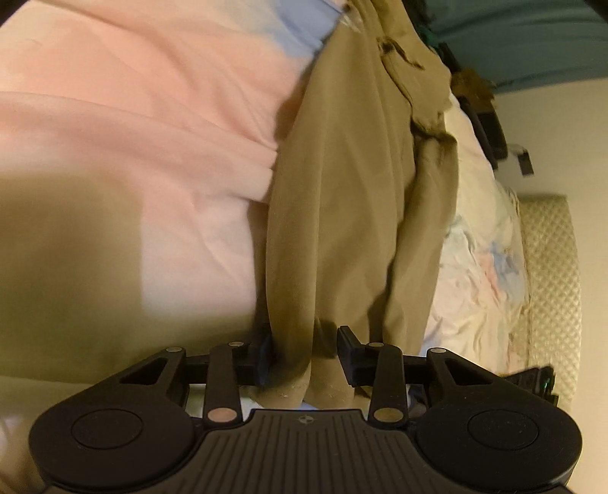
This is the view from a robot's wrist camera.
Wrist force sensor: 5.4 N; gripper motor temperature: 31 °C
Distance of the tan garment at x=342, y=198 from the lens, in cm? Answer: Roughly 18.8 cm.
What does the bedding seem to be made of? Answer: soft woven fabric
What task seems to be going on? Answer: handling or folding a garment on a bed
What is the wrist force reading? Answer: 5.4 N
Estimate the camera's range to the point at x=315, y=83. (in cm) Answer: It's roughly 17.0 cm from the lens.
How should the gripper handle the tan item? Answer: grip gently, avoid snagging or stretching it
